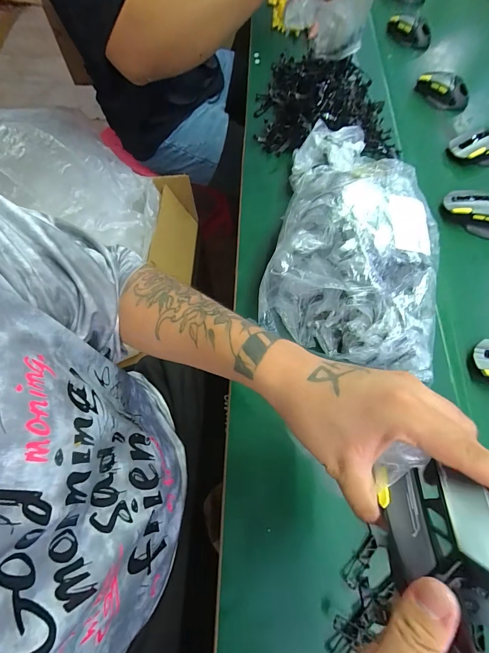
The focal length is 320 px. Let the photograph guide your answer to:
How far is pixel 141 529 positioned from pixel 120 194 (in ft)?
1.99

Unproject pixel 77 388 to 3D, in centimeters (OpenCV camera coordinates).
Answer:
(-13.5, 5.0, 26.0)

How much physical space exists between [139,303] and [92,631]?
0.28 m

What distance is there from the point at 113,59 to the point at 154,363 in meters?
0.49

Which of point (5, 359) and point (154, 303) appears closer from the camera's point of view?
point (5, 359)

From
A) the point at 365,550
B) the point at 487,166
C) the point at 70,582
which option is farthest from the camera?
the point at 487,166

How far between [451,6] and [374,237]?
4.045ft

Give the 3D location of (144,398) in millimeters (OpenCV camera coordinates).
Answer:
(-148, 106, 474)

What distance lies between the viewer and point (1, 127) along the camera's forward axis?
489 millimetres

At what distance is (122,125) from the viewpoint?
81.6 centimetres

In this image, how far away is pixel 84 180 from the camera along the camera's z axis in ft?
1.97

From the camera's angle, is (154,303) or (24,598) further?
(154,303)

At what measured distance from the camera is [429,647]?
159mm

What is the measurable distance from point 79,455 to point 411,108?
836 millimetres

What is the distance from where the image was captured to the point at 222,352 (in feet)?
0.89

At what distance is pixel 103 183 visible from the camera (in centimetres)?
62.8

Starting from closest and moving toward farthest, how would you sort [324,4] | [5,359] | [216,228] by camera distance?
[5,359] → [324,4] → [216,228]

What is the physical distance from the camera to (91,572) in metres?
0.25

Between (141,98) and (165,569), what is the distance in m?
0.87

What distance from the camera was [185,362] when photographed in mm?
342

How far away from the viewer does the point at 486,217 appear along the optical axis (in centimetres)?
50.3

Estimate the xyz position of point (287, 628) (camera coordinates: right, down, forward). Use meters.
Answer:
(0.045, 0.316, 0.336)

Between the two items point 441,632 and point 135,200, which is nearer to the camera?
point 441,632
